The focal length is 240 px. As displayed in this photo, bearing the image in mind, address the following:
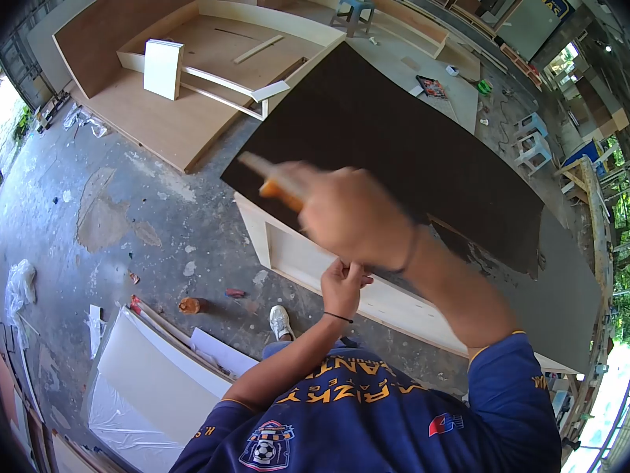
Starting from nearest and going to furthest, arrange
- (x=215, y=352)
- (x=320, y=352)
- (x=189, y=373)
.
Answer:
(x=320, y=352)
(x=189, y=373)
(x=215, y=352)

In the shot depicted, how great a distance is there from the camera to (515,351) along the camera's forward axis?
17.4 centimetres

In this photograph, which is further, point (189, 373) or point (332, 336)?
point (189, 373)

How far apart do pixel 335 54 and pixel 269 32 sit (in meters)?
2.08

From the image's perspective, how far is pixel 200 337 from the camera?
1191 mm

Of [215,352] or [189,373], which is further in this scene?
[215,352]

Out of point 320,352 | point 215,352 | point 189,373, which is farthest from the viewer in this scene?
point 215,352

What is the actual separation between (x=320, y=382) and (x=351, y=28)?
3108 millimetres

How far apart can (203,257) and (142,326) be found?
577 mm

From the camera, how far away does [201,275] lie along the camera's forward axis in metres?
1.31

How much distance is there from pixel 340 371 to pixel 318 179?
286 millimetres

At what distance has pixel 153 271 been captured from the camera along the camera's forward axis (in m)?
1.26

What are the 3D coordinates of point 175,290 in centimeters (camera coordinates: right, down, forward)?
(-83.2, 32.3, 125.9)

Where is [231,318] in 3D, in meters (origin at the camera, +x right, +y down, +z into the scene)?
(-0.478, 0.464, 1.273)

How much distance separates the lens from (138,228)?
1.29 metres

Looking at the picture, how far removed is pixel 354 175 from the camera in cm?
21.1

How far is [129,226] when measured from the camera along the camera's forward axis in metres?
1.27

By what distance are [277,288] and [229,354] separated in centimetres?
48.5

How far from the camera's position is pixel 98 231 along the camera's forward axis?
4.037 feet

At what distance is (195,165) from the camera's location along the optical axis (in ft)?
4.71

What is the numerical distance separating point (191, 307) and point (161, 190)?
0.85 meters

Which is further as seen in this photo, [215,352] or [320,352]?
[215,352]

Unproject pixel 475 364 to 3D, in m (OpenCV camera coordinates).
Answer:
(0.198, 0.160, 0.223)
